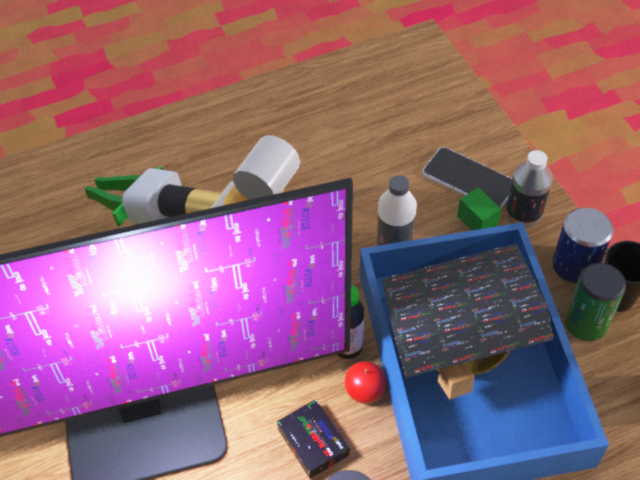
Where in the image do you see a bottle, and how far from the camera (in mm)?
(529, 190), 1536 mm

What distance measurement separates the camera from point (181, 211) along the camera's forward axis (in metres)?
1.40

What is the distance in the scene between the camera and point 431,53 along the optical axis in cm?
185.9

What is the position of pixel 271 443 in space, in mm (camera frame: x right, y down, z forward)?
(-69, 291, 1397)

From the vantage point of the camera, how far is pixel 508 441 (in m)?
1.39

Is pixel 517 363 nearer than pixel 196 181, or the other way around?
pixel 517 363

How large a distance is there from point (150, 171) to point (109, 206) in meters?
0.08

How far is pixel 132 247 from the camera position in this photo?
1.07 metres

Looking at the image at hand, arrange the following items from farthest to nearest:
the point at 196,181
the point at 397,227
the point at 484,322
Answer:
1. the point at 196,181
2. the point at 397,227
3. the point at 484,322

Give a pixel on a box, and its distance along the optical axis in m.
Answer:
(313, 438), 1.371 m

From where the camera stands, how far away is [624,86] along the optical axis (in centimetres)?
275.8

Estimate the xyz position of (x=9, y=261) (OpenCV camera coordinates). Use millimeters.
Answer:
(-330, 23, 1040)

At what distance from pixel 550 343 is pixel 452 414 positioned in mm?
183

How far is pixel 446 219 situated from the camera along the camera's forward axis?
5.337ft

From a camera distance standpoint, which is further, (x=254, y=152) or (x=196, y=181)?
(x=196, y=181)

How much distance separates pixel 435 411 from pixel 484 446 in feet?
0.28

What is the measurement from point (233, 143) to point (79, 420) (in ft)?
1.88

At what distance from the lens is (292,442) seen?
1.37 metres

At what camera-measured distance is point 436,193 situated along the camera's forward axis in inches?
65.34
